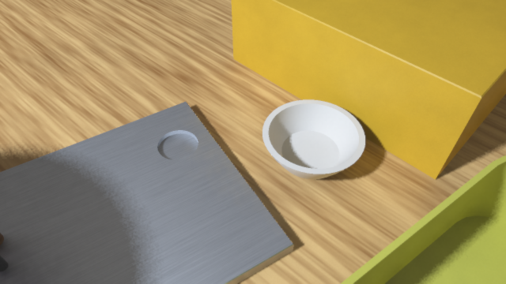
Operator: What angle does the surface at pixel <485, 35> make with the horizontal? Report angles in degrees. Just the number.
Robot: 0
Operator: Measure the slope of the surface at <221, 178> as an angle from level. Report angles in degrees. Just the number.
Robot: 0
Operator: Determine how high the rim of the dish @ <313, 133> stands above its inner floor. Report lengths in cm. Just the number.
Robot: 2
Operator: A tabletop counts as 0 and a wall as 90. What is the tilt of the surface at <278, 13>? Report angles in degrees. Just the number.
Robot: 90
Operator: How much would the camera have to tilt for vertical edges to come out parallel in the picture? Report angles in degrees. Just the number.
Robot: 48
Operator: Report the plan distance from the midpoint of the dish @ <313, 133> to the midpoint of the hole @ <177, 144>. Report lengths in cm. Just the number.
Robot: 10
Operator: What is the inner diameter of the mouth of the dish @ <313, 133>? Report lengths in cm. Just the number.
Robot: 7
